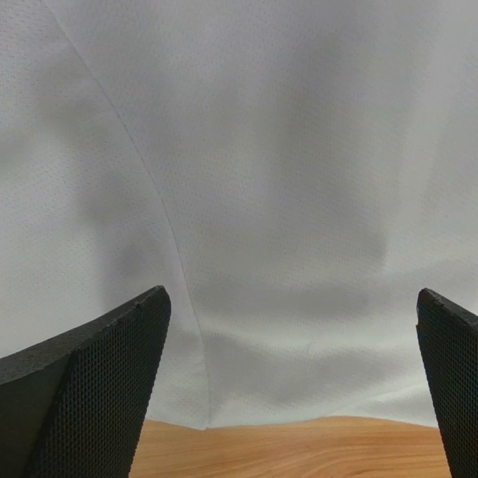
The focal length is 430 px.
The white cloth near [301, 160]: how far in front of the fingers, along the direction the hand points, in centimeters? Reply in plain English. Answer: Depth-wise, along the approach, the white cloth near [301, 160] lies in front of the fingers by 3.6 centimeters.
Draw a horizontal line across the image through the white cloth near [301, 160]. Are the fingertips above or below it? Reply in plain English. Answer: In the image, the fingertips are below the white cloth near [301, 160].
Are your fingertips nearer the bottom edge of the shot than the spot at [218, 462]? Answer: No.
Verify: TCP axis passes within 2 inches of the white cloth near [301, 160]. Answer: yes
